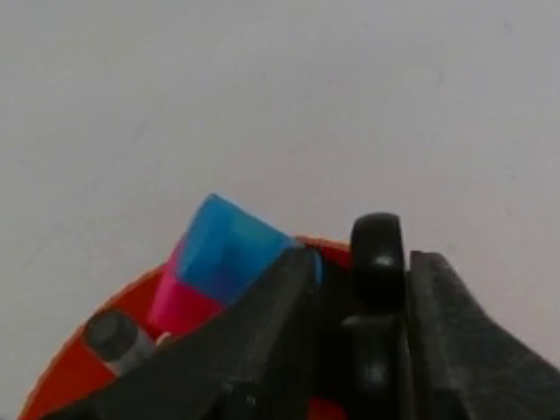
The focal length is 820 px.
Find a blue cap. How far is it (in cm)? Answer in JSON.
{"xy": [228, 247], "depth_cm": 19.3}
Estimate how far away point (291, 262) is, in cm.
13.6
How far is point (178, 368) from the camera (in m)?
0.090
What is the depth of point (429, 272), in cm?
12.7
